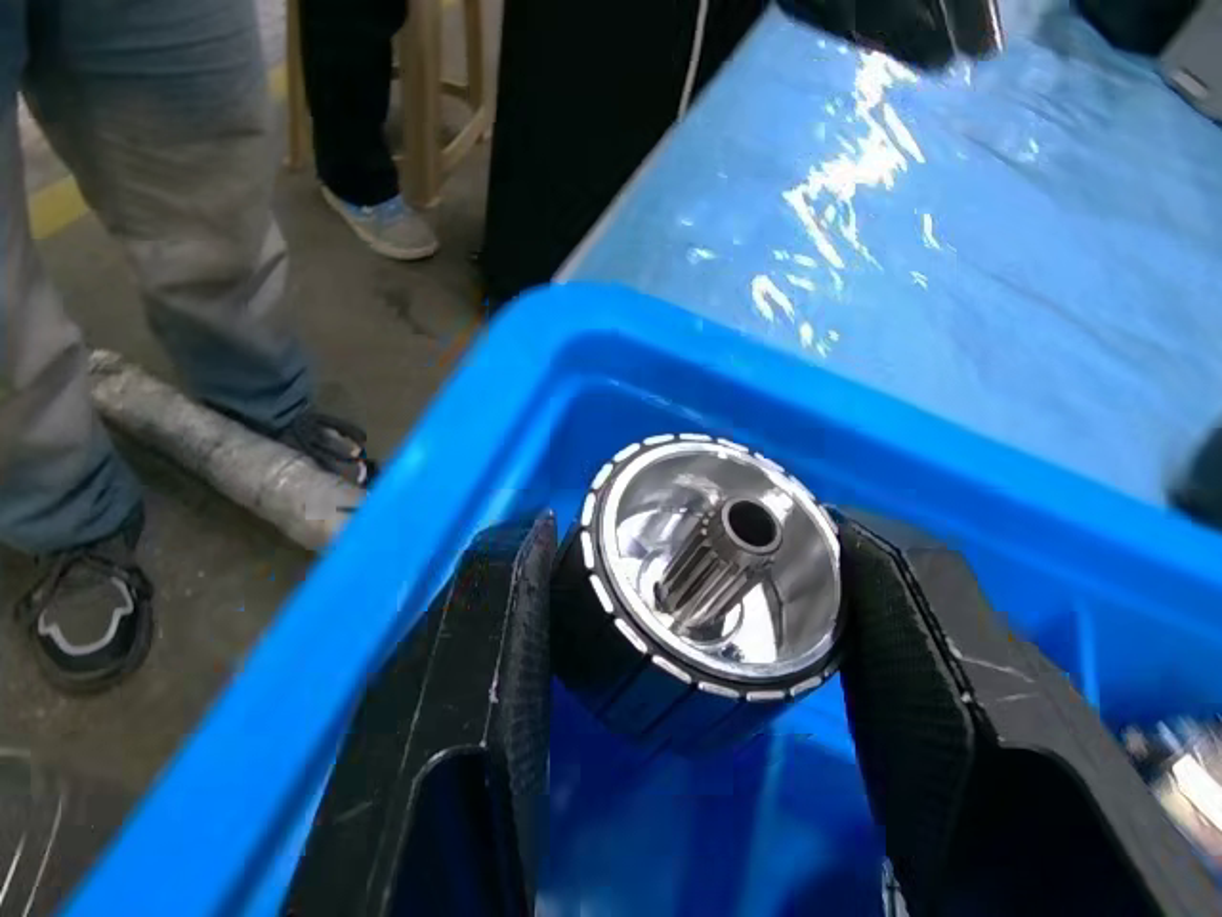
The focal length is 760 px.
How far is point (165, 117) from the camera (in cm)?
61.7
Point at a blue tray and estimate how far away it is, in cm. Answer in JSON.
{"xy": [760, 831], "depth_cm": 12.7}
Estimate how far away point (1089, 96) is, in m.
0.46
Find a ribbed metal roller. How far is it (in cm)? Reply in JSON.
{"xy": [697, 572], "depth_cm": 8.4}
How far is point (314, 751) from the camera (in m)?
0.09
